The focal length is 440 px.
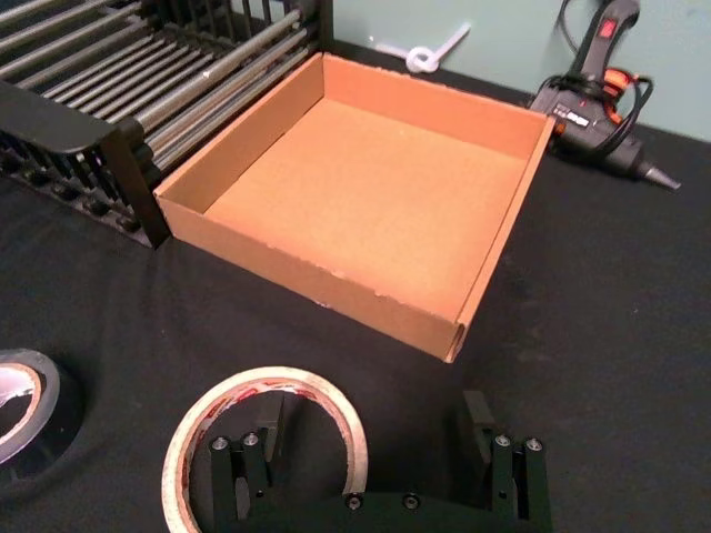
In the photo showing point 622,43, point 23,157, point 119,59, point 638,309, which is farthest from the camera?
point 119,59

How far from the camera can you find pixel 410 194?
31.6 cm

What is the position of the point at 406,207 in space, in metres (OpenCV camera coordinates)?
(0.034, -0.046, 0.307)

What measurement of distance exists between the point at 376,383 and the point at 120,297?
162 millimetres

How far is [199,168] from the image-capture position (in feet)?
0.924

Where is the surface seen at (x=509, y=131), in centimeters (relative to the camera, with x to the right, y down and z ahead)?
(11.5, -10.8, 33.3)

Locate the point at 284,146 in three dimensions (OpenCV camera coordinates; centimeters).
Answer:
(-5.9, -10.2, 35.0)

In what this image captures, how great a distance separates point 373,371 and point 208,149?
0.179 m

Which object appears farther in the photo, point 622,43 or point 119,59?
point 119,59

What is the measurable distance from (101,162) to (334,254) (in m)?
0.140

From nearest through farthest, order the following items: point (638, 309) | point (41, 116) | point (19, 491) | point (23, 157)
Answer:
point (19, 491), point (41, 116), point (638, 309), point (23, 157)

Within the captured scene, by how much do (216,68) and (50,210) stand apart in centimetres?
15.7

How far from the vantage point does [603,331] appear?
24.7 centimetres

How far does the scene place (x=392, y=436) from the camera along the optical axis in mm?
211

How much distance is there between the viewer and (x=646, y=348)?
24.1cm

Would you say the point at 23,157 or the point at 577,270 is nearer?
the point at 577,270

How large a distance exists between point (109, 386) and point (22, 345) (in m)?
0.062

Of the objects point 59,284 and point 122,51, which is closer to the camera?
point 59,284

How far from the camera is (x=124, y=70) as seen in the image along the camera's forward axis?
412 millimetres

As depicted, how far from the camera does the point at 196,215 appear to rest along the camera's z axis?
0.254m

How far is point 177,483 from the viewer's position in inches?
7.51

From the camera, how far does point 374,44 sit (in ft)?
1.482

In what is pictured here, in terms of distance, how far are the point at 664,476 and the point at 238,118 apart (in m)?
0.322
